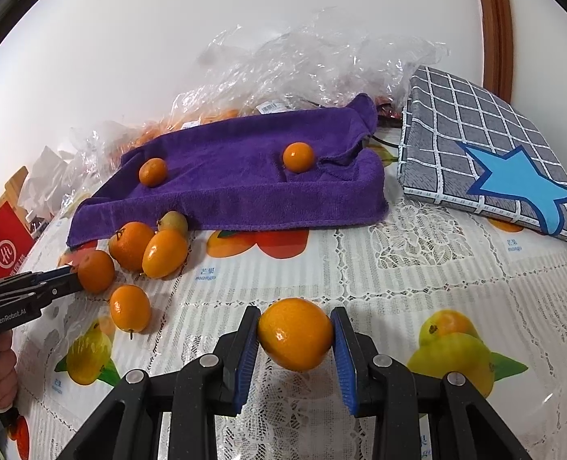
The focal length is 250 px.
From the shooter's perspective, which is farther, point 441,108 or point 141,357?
point 441,108

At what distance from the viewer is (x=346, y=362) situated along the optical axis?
0.076 m

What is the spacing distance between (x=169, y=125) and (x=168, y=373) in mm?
496

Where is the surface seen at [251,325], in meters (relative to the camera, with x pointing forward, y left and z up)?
(0.098, 0.014, -0.039)

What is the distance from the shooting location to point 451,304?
0.403ft

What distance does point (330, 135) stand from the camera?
312mm

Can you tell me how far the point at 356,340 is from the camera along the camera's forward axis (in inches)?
3.36

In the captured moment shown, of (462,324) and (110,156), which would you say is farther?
(110,156)

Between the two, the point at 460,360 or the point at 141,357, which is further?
the point at 141,357

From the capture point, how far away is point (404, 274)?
0.147 meters

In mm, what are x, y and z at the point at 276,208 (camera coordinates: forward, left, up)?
(186, 5, 16)

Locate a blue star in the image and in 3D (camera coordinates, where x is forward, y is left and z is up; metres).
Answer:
(486, 149), at (0.211, -0.235, 0.102)

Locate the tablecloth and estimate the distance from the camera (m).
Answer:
(412, 266), 0.150 m

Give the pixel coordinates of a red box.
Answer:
(6,245)

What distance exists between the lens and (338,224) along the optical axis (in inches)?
7.06

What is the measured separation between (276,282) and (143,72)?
0.581 m

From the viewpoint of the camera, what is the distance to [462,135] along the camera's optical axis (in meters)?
0.236

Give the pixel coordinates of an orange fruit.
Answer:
(295, 340)

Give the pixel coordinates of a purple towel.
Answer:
(250,189)

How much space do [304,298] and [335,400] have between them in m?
0.066

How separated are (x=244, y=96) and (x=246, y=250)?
1.156 ft

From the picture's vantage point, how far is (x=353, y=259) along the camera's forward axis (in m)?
0.164
